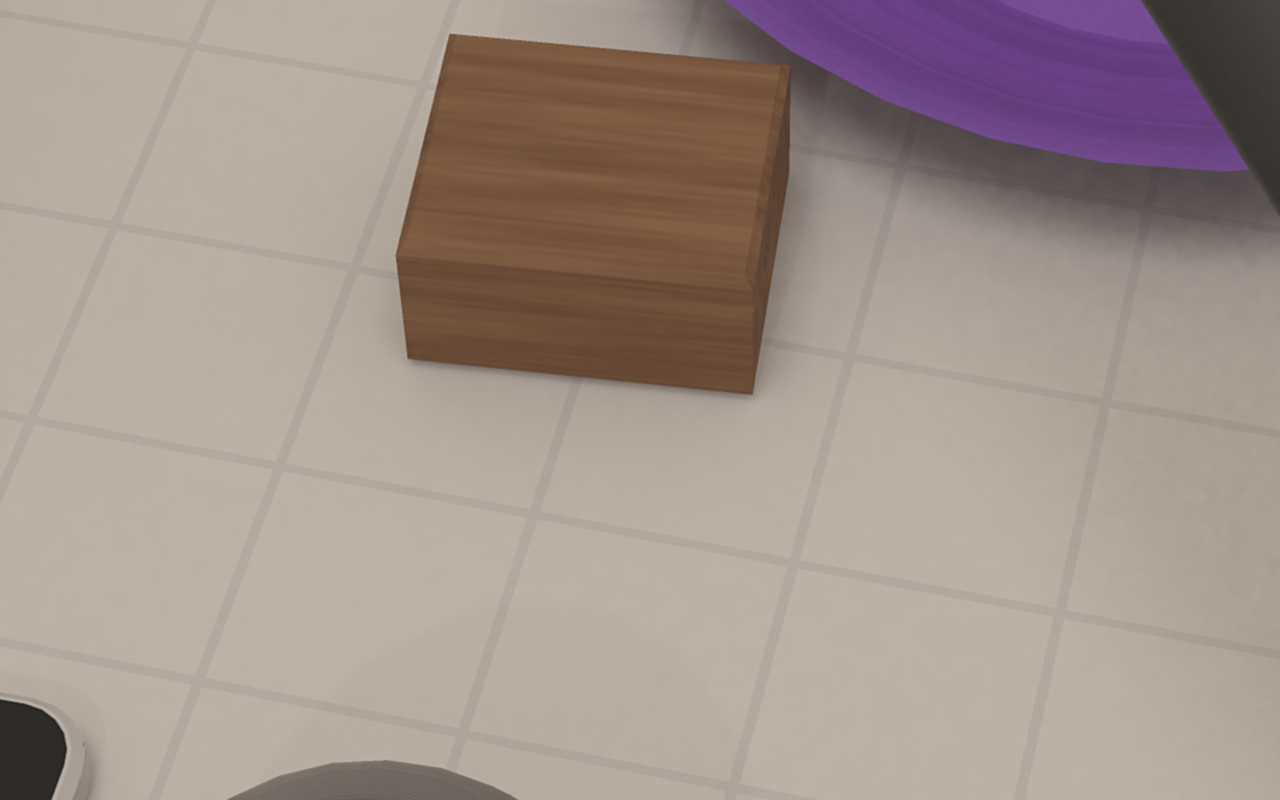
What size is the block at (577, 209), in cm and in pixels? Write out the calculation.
True size ≈ 5.2 cm
Edge pixels: (411, 192), (779, 231)
Apparent size = √((779 − 411)² + (231 − 192)²) = 370 px
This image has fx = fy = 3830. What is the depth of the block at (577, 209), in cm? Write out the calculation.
Distance from the camera = focal length × true size / apparent size = 3830 × 5.2 / 370 = 53.8 cm
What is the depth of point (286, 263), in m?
0.545
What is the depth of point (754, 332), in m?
0.519
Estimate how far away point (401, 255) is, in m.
0.514
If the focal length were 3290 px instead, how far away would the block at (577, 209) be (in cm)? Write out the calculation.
Distance from the camera = focal length × true size / apparent size = 3290 × 5.2 / 370 = 46.2 cm
